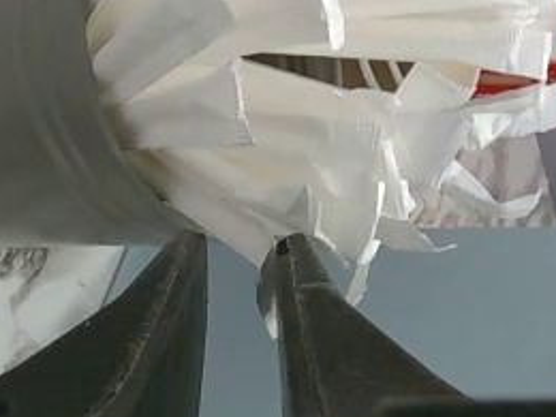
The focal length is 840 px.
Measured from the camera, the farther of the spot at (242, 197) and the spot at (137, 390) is the spot at (242, 197).
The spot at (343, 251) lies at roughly 15 cm from the camera.
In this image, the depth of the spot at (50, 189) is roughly 21 cm.
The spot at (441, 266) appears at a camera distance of 30 cm.
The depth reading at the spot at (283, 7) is 13 cm.
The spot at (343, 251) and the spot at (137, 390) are 8 cm apart.
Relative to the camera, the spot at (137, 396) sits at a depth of 8 cm.
